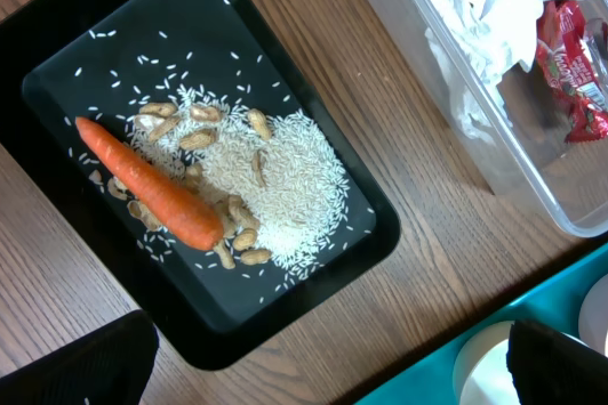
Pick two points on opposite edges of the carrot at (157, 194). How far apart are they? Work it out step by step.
Actual size ~ 12.8 cm
Edges: (79, 131), (216, 241)
Apparent size = sqrt((216 - 79)**2 + (241 - 131)**2) = 176 px
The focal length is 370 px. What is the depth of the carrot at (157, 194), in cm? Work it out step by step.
Depth = focal length * actual size / apparent size = 370 * 12.8 / 176 = 26.9 cm
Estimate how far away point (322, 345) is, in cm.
31.8
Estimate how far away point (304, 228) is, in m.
0.30
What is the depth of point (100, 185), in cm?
28.3
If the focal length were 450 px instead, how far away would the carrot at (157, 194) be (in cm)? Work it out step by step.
Depth = focal length * actual size / apparent size = 450 * 12.8 / 176 = 32.7 cm
